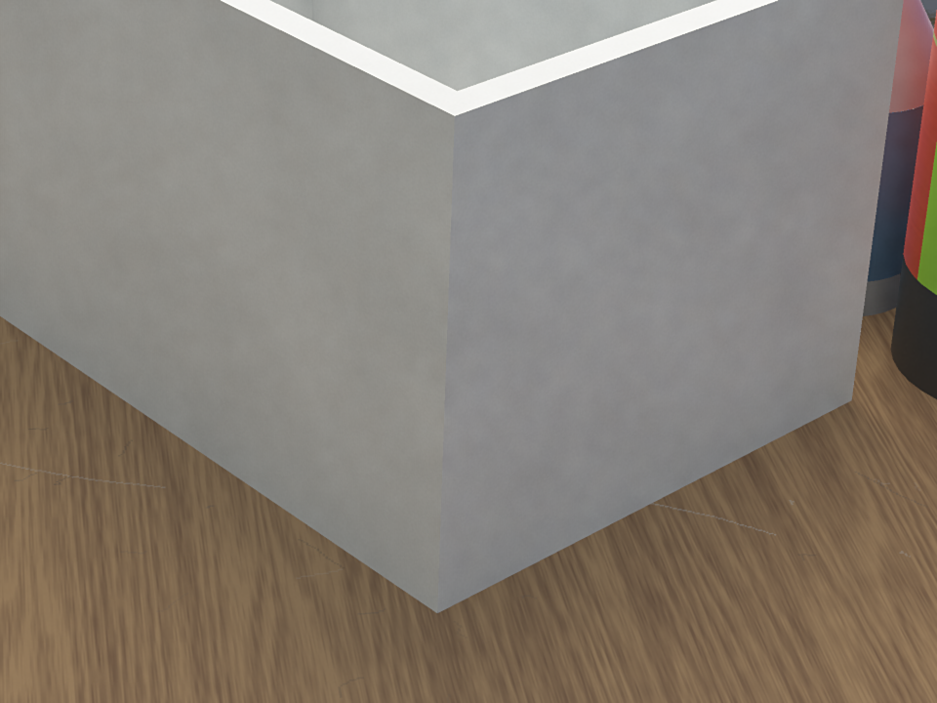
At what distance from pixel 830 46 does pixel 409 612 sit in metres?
0.225

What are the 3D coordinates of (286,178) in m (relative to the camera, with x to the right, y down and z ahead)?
(-0.056, -0.053, 0.772)

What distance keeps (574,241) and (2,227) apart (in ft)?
0.830

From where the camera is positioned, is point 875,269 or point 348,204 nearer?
point 348,204

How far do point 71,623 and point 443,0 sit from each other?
12.74 inches

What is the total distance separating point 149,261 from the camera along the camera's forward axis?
2.779 feet

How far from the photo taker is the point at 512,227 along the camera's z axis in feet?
2.422

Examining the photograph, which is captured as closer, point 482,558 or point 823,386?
point 482,558

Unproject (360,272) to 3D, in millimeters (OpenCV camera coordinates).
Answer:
(-32, -24, 759)

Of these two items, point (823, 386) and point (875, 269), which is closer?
point (823, 386)

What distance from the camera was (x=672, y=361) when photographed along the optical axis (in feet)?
2.693

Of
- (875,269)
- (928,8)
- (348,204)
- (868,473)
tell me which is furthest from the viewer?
(928,8)

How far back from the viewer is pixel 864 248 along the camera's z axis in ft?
2.864

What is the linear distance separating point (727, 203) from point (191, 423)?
198 millimetres

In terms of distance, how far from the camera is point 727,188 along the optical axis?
80.4cm

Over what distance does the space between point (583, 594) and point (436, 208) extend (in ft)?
0.485

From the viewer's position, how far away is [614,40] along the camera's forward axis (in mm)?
751

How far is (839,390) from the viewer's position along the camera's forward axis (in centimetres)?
89.9

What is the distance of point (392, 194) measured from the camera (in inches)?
28.93

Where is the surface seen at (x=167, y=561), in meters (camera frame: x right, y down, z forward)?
(-0.096, 0.067, 0.806)

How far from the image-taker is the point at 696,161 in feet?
2.582

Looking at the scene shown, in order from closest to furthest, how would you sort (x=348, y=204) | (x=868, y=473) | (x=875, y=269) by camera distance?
(x=348, y=204) < (x=868, y=473) < (x=875, y=269)

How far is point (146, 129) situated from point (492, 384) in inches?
5.95
